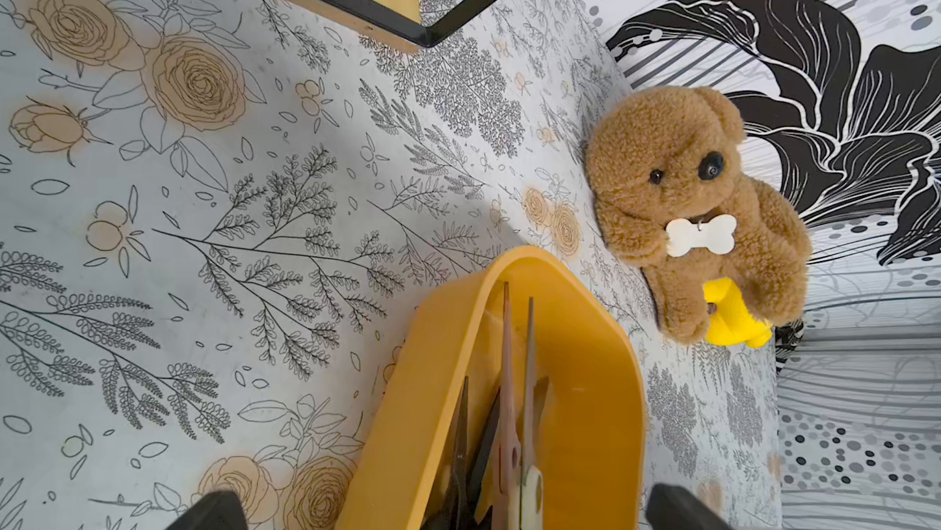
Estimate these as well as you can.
Left or right of the claw is the shallow orange-yellow plastic storage box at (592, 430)?
Measured against the claw, the shallow orange-yellow plastic storage box lies right.

If the end effector travels 30 cm straight along where it's pointed, does it stop short of the shallow orange-yellow plastic storage box?
no

